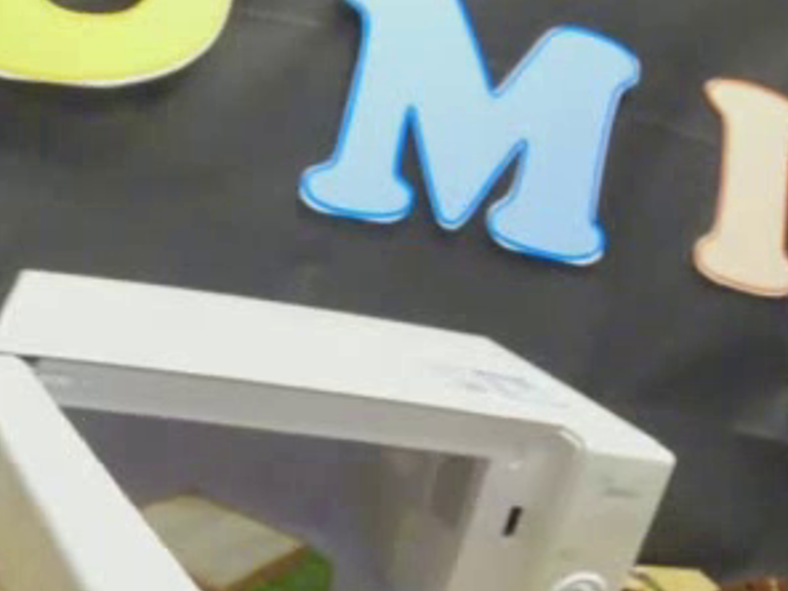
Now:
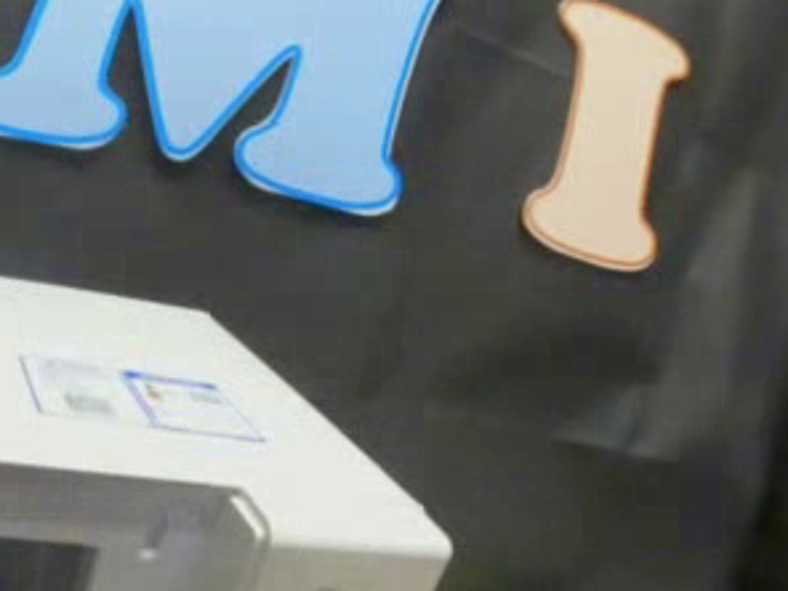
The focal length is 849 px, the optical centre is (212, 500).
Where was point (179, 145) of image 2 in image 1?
[450, 217]
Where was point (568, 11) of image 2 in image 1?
[713, 90]
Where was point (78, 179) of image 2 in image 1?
[384, 244]
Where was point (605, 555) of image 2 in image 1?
[776, 526]
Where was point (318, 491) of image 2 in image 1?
[606, 429]
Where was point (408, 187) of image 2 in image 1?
[609, 242]
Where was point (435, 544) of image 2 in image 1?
[669, 461]
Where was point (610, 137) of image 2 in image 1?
[755, 189]
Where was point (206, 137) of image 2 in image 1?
[467, 211]
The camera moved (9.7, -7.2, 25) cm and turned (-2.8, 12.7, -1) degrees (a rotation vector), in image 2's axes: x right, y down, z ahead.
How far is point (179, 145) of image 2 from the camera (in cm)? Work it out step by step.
Same point in image 1: (450, 217)
Lens distortion: too large to triangulate
Depth: about 57.5 cm
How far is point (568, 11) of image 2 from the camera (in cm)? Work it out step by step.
Same point in image 1: (713, 90)
Lens distortion: too large to triangulate
Depth: about 61.0 cm
